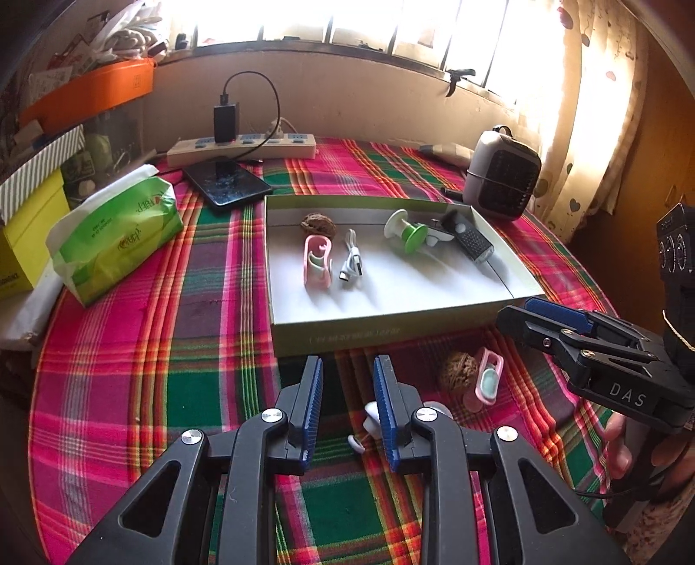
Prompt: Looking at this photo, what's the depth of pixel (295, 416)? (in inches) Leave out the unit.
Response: 3.1

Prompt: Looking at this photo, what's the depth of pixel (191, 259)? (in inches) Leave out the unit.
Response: 8.2

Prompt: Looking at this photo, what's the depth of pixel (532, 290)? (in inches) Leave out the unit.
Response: 8.6

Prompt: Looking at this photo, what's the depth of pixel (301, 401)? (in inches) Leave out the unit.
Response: 3.3

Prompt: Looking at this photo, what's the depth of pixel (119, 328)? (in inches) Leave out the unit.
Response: 5.9

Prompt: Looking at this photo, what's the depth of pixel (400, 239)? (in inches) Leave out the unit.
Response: 10.7

